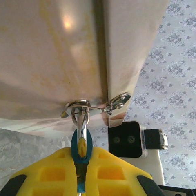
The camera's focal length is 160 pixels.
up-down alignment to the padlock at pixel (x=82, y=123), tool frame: Up 2.5 cm.
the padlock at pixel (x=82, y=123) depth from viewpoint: 8.1 cm.
